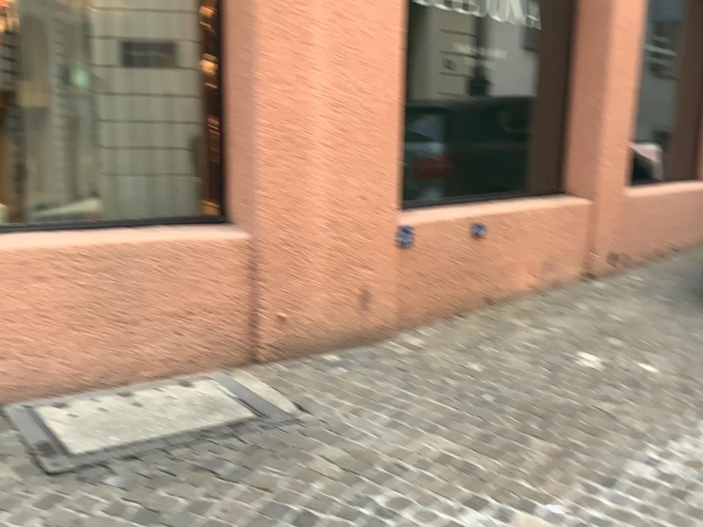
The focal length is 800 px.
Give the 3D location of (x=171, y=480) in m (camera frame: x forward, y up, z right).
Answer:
(2.70, -0.73, -0.61)

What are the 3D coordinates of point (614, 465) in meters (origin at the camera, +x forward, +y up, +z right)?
(3.11, -0.80, 1.05)

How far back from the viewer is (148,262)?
357 centimetres

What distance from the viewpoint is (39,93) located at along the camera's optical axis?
3.66 meters

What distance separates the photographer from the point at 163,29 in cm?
391

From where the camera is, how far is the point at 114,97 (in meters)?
3.85

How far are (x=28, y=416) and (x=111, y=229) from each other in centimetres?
104

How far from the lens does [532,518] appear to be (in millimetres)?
2666

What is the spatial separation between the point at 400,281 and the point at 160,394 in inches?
59.5

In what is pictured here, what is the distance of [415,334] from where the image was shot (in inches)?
179

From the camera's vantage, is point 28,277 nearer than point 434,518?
No

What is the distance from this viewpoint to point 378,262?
424 centimetres

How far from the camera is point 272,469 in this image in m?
2.83

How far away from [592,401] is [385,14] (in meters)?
2.14

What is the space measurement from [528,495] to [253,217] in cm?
188

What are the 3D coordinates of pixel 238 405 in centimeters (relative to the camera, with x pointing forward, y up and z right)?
(338, -60, -47)

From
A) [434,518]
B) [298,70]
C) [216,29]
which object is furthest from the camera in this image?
[216,29]

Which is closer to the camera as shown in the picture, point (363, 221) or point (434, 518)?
point (434, 518)

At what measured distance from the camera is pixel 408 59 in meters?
4.73

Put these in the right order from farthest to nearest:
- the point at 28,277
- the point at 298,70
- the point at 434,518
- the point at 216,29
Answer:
the point at 216,29, the point at 298,70, the point at 28,277, the point at 434,518

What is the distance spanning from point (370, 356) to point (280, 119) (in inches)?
50.4

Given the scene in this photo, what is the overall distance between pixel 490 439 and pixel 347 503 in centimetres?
86
